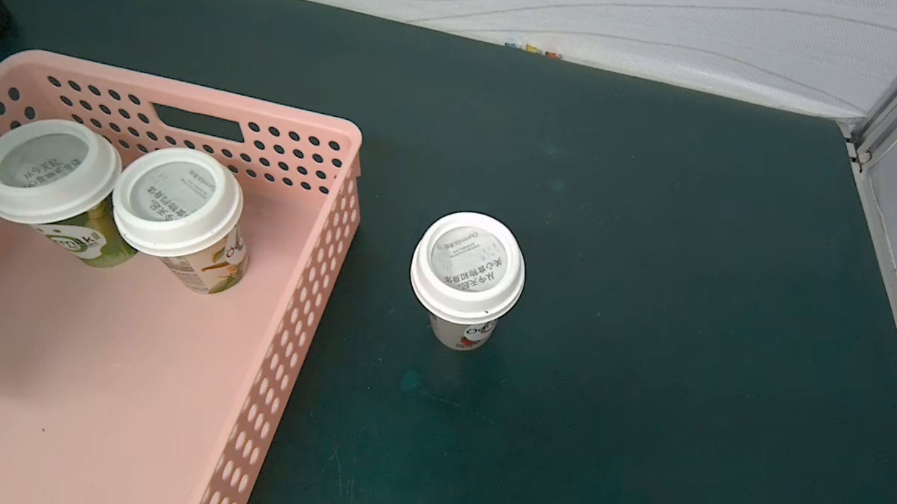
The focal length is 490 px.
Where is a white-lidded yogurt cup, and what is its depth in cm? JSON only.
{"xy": [468, 260], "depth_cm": 32.2}
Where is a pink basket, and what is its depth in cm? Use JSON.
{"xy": [31, 465], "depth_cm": 29.8}
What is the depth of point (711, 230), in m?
0.459
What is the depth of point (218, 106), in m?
0.345
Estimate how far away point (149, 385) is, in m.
0.330
